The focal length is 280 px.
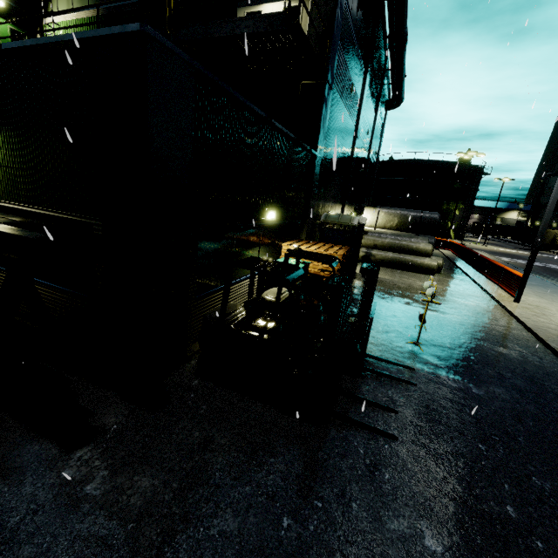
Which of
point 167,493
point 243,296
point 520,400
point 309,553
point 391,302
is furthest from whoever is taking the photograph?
point 391,302

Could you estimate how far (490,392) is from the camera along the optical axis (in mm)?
5695

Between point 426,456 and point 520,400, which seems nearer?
point 426,456

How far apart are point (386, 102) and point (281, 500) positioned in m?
34.1

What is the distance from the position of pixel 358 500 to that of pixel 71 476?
3.33 metres

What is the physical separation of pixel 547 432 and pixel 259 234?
24.2ft

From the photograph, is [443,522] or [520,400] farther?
[520,400]

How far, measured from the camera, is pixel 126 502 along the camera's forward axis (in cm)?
299

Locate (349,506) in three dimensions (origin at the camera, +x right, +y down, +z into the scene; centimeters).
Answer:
(81, 262, 320)

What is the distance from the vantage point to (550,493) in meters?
3.66

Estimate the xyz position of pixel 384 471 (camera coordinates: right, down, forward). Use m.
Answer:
(1.39, 2.55, 3.70)

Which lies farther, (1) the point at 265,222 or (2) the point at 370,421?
(1) the point at 265,222

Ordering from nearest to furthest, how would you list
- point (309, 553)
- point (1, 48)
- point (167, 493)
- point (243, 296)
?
1. point (309, 553)
2. point (167, 493)
3. point (1, 48)
4. point (243, 296)

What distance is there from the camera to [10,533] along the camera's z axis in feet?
8.62

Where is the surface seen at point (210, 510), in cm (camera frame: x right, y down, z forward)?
(-74, 249, 301)

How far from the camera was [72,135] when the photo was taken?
4.54 metres

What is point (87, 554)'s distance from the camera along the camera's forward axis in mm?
2537

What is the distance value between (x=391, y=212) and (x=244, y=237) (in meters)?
18.1

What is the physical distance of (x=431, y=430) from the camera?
4.50 metres

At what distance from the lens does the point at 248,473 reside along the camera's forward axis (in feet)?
11.3

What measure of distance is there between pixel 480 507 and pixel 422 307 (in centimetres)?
799

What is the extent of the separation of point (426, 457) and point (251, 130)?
7080 mm

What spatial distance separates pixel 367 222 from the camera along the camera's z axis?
22.9 m
